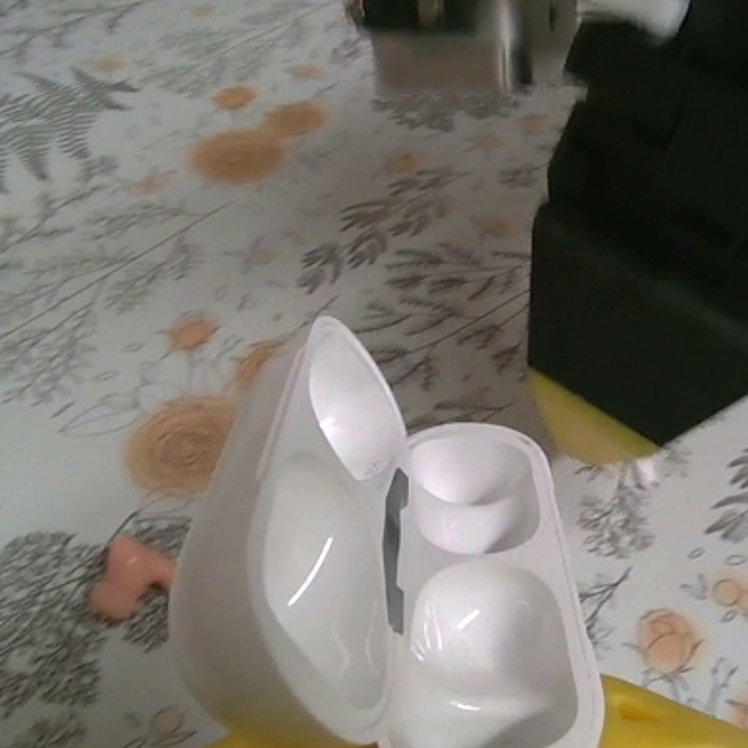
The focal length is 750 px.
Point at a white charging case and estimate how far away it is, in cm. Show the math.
Location: (374, 587)
Opposite edges: (207, 494), (592, 653)
Size in pixels = √((592 - 207)² + (653 - 494)²) = 417 px
True size ≈ 4.0 cm
Distance from the camera = focal length · true size / size in pixels = 750 · 4.0 / 417 = 7.2 cm
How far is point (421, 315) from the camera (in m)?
0.291
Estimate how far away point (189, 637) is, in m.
0.057
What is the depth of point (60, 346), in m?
0.274
